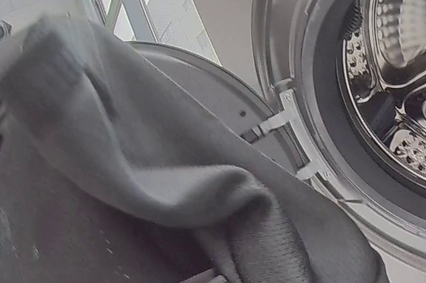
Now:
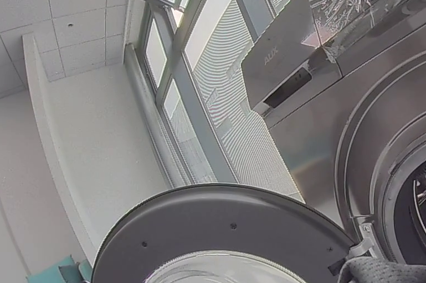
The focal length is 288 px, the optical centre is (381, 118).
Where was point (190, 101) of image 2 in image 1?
[139, 26]
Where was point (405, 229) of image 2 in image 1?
[332, 103]
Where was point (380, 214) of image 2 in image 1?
[300, 73]
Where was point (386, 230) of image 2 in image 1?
[307, 95]
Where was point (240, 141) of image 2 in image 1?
hidden
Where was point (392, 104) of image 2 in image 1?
out of view
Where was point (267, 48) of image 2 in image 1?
out of view
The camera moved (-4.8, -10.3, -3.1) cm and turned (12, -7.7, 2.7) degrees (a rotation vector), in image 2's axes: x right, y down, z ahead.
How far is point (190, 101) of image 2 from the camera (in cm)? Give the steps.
In image 1: (139, 26)
Lens distortion: too large to triangulate
Estimated depth ~ 242.5 cm
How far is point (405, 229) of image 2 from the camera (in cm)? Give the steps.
In image 1: (332, 103)
Lens distortion: too large to triangulate
Estimated depth ~ 37.4 cm
